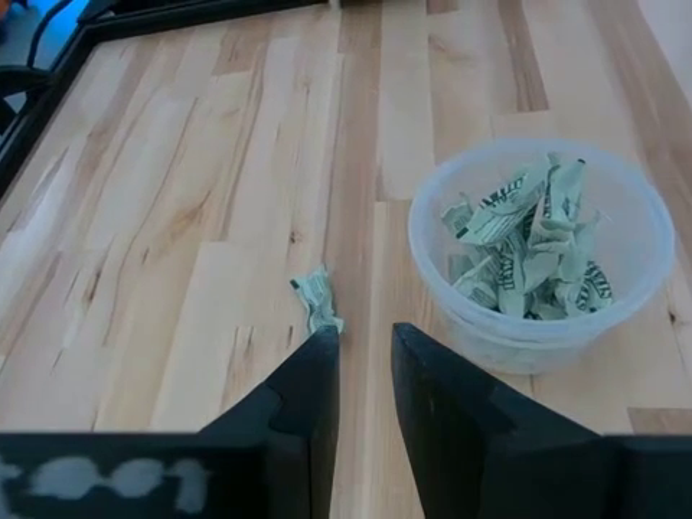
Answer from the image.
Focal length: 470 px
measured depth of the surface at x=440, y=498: 7.5 centimeters.
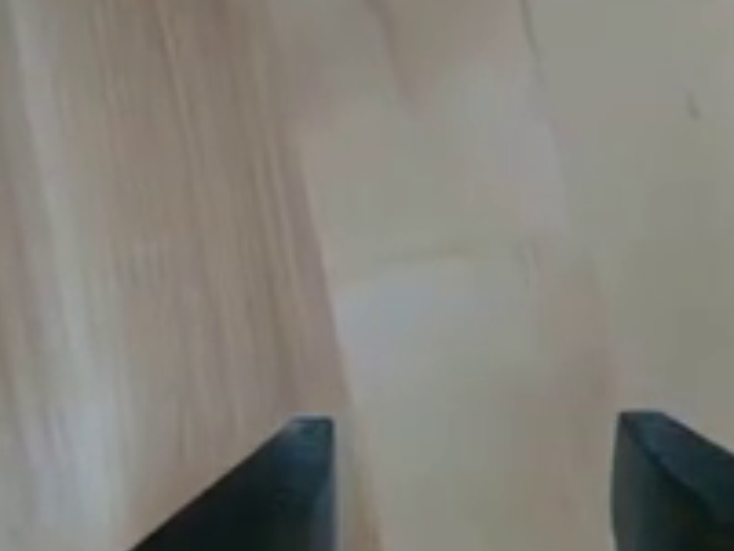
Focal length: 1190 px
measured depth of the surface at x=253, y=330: 19.9 centimeters.
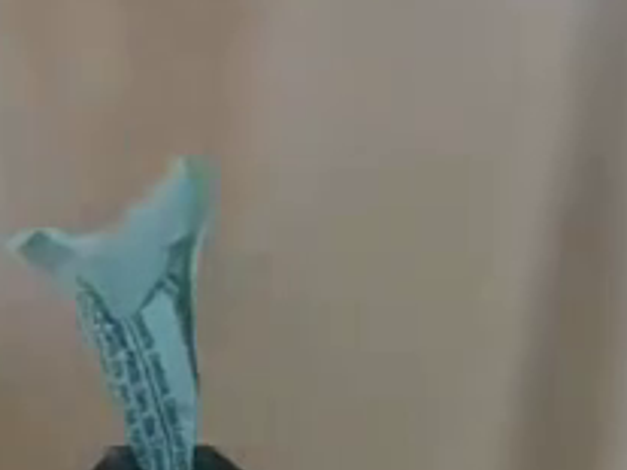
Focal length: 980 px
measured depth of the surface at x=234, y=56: 14.0 centimeters.
